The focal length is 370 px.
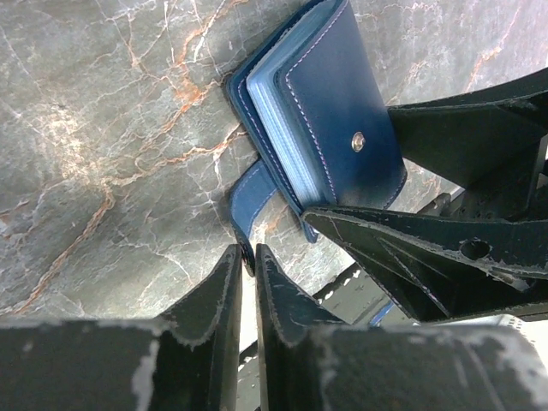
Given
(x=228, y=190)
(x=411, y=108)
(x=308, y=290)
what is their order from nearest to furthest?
(x=228, y=190) < (x=411, y=108) < (x=308, y=290)

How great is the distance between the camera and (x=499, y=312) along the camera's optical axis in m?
0.14

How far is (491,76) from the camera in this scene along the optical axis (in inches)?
15.66

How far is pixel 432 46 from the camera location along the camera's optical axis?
28.3 centimetres

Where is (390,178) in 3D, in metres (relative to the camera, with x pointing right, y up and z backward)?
(0.062, 0.015, -0.203)

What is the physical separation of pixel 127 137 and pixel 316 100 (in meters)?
0.07

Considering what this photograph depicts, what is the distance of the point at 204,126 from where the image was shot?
14.9cm

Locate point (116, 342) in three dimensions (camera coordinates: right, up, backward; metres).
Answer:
(-0.014, -0.012, -0.032)

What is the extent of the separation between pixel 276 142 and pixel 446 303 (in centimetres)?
10.3

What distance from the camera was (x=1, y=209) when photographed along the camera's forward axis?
103mm

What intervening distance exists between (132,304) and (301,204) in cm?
9.1

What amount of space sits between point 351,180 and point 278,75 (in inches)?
2.54

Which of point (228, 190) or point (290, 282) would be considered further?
point (228, 190)

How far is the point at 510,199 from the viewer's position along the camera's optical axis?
0.584ft

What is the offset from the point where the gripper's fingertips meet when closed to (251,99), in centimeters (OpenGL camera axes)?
(0.2, 6.2, 0.0)

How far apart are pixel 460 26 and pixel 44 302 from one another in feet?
1.15

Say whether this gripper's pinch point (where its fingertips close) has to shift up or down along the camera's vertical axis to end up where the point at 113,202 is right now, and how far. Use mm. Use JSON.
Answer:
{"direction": "up", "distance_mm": 20}

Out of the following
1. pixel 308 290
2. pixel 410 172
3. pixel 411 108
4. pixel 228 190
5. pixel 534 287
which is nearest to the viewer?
pixel 534 287

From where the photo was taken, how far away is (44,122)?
10.7 cm

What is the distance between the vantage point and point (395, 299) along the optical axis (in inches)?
7.28

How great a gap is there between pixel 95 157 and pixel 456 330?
11.8cm

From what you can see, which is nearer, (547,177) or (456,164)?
(547,177)

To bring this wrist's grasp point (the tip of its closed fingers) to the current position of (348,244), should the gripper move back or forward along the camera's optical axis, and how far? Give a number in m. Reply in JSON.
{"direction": "forward", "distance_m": 0.034}

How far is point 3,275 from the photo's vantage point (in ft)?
0.35

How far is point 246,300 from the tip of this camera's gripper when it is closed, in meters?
0.05

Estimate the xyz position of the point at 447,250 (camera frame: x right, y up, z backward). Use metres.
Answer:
(0.064, -0.017, -0.141)
